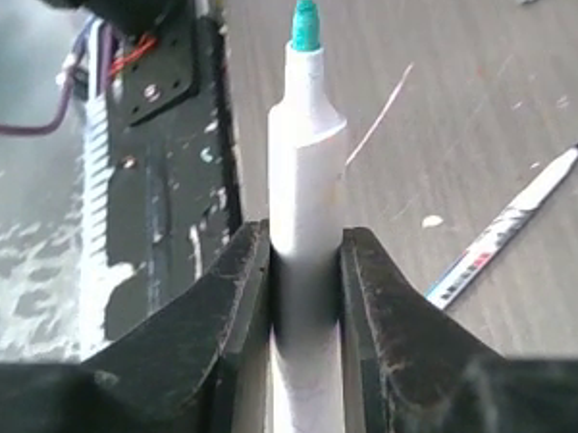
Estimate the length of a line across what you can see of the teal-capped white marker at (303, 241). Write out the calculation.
Physical size ≈ 1.2 cm
Edge pixels: (271, 241), (339, 243)
Apparent size = √((339 − 271)² + (243 − 241)²) = 68 px
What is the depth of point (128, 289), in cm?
48.2
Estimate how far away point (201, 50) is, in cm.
54.2
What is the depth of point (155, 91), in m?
0.540
